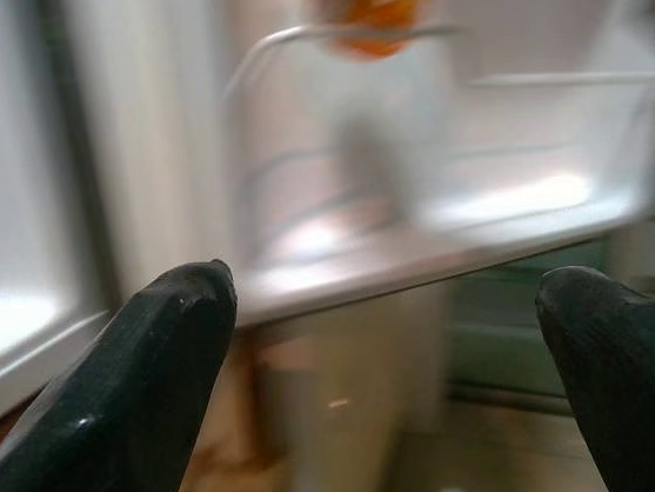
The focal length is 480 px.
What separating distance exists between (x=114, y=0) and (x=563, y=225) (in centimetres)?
28.7

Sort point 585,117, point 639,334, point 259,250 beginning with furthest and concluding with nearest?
point 585,117 > point 259,250 > point 639,334

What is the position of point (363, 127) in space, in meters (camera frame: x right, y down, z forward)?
(0.022, -0.072, 0.290)

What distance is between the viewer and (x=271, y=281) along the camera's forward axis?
0.842 feet

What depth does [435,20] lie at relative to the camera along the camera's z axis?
283 millimetres

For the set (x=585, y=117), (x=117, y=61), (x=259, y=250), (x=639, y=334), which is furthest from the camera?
(x=585, y=117)

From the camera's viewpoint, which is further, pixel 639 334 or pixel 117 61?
pixel 117 61

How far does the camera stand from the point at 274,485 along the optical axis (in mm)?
475

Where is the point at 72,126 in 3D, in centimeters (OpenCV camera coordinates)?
(-12.7, -6.0, 24.3)

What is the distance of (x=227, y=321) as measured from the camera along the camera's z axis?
0.09 meters

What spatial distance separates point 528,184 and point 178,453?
1.101ft

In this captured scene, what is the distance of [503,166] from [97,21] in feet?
0.87

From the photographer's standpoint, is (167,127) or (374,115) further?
(374,115)

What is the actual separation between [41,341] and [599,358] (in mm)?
307

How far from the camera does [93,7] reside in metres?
0.21

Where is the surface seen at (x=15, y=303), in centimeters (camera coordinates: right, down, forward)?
(-18.7, 3.4, 29.8)

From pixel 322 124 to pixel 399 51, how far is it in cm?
6.4

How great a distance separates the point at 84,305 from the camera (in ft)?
0.96

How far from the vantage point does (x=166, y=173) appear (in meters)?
0.23

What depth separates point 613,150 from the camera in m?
0.35

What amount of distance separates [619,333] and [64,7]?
248mm

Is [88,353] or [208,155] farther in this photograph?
[208,155]

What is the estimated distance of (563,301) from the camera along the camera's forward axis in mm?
87
